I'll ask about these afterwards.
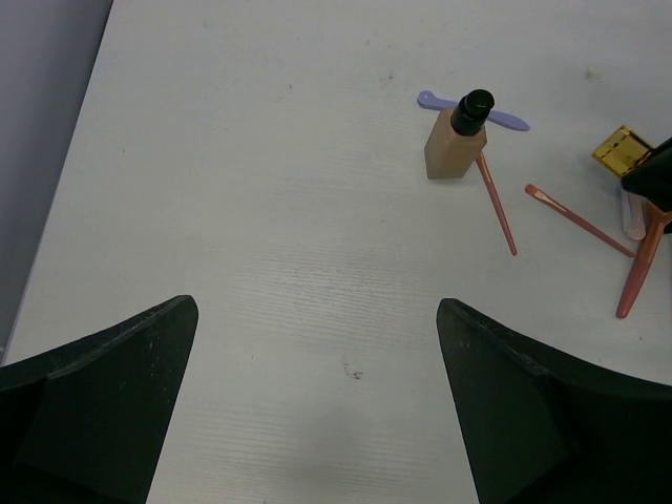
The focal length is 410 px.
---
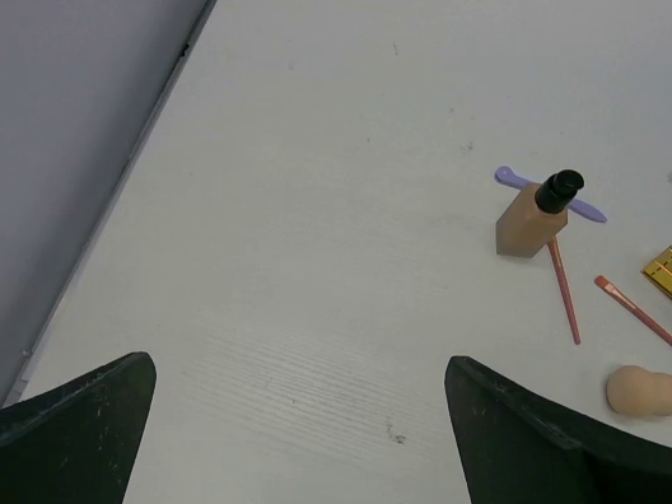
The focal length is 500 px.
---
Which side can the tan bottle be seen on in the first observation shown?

right

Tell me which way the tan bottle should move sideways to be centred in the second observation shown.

left

